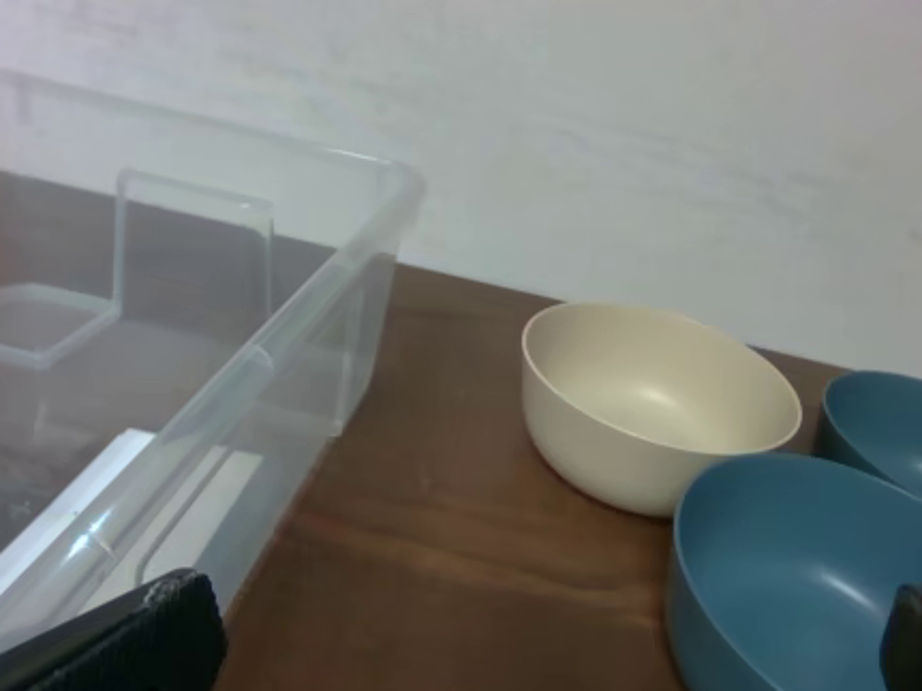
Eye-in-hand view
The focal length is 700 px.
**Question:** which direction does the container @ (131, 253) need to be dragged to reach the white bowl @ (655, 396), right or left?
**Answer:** right

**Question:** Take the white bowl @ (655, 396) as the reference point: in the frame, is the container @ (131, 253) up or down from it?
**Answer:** up

